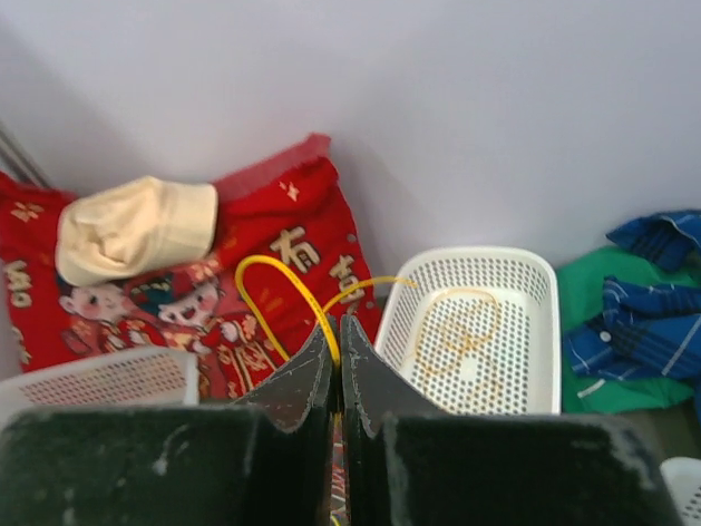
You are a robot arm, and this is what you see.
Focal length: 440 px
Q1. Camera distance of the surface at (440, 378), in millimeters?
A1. The distance between the lens and the surface at (440, 378) is 661 mm.

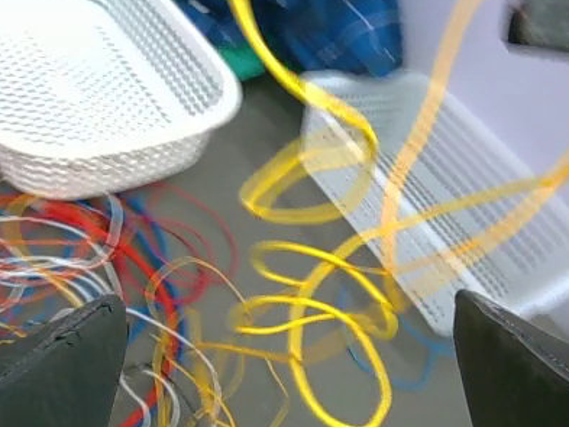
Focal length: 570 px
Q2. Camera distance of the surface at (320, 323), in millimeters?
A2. The distance between the lens and the surface at (320, 323) is 549 mm.

